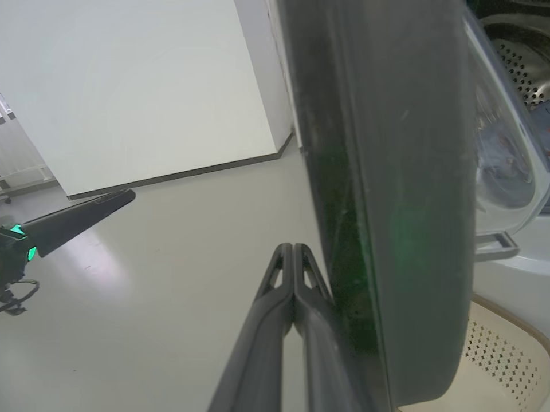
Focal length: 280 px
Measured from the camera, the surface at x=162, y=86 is 1616 millimetres away.
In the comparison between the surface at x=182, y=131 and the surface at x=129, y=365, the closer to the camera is the surface at x=129, y=365.
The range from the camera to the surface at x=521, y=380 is 369 millimetres.
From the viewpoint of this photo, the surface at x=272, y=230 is 1002 millimetres away.
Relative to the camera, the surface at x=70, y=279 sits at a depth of 1092 millimetres.
